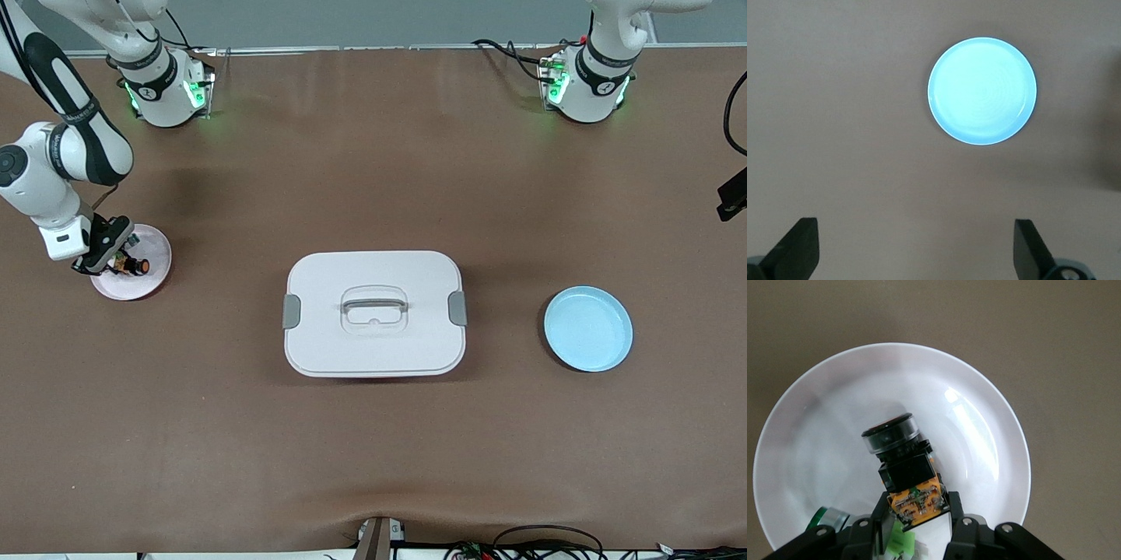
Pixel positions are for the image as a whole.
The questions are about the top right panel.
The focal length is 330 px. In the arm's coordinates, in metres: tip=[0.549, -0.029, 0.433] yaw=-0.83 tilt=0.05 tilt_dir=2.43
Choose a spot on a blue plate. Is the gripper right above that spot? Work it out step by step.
Blue plate: at (983, 89)
Where the gripper would land: (942, 124)
Error right in the image ≈ 0.072 m
Error up in the image ≈ 0.061 m
Image right, in the arm's axes = (cos(yaw), sin(yaw)) = (cos(-0.83), sin(-0.83)) = (0.675, -0.738)
Image up, in the arm's axes = (-sin(yaw), cos(yaw)) = (0.738, 0.675)
Move = error right × image right + error up × image up = 0.072 × (0.675, -0.738) + 0.061 × (0.738, 0.675) = (0.094, -0.012) m
Goal = tip + move = (0.549, -0.029) + (0.094, -0.012) = (0.643, -0.041) m
Distance to move = √(0.094² + (-0.012)²) = 0.095 m
Lined up (within 0.02 m)? 0.095 ≥ 0.02, so no
